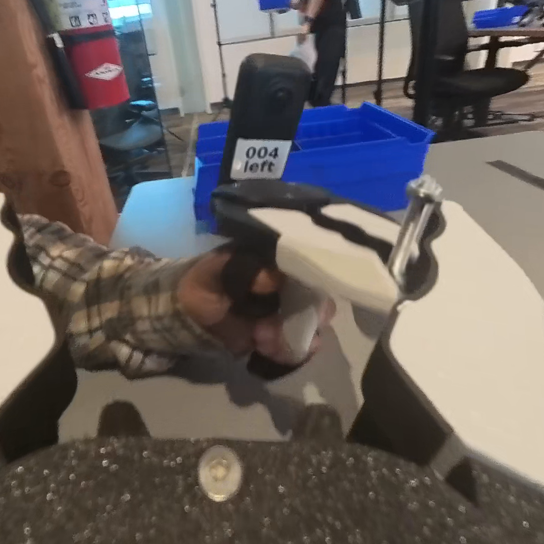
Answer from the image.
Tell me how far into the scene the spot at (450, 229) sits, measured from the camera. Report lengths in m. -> 0.108
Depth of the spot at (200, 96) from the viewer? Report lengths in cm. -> 424.6
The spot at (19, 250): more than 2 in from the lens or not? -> Yes
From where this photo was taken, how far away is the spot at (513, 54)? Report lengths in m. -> 4.728
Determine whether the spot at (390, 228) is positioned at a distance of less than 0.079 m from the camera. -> No
